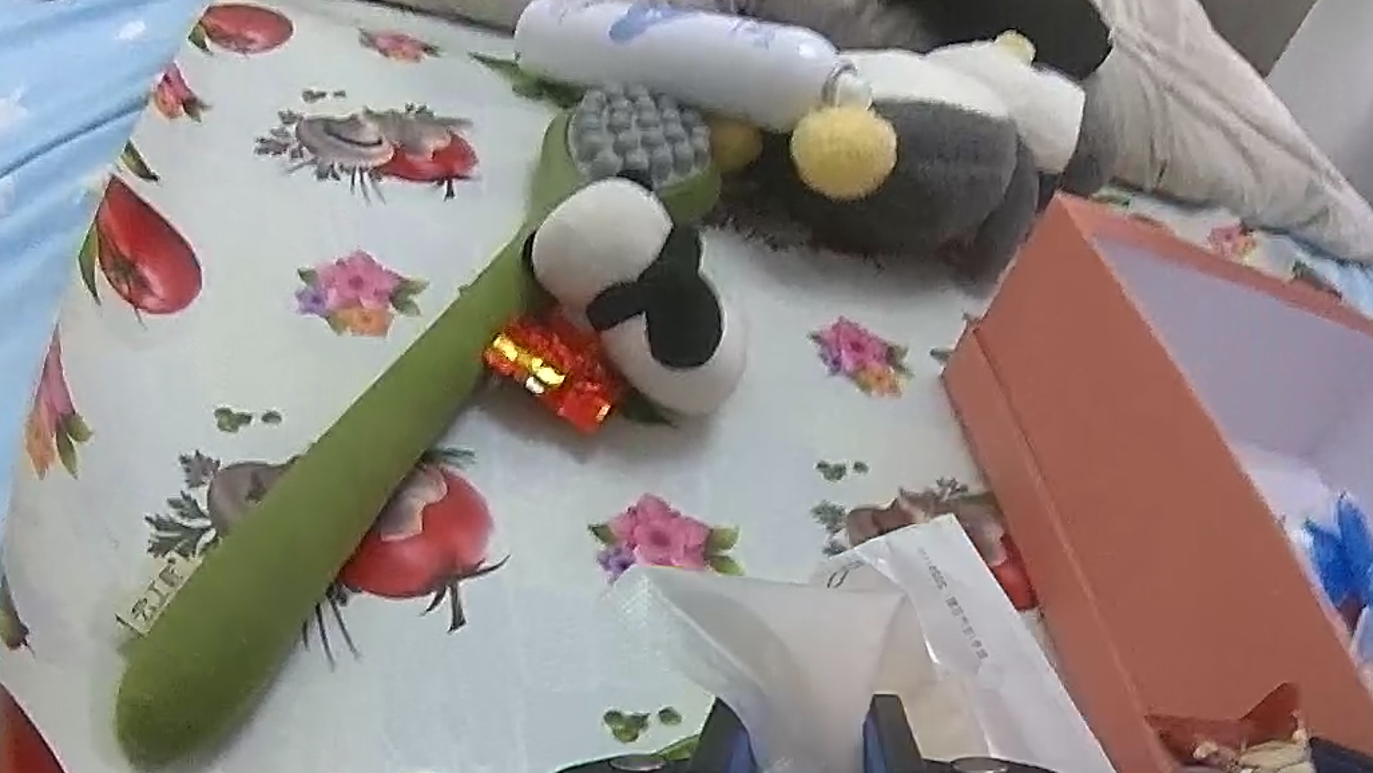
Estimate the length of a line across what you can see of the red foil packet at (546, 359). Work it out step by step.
True span ~ 5.6 cm
Edge pixels: (502, 330), (619, 407)
Span in pixels = sqrt((619 - 502)**2 + (407 - 330)**2) = 140 px
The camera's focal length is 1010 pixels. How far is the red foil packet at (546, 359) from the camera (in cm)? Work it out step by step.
Depth = focal length * true span / span in pixels = 1010 * 5.6 / 140 = 40.4 cm
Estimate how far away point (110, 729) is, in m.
0.22
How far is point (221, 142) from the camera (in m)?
0.42
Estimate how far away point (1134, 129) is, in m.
0.84
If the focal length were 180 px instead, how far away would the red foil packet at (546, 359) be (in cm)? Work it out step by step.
Depth = focal length * true span / span in pixels = 180 * 5.6 / 140 = 7.2 cm
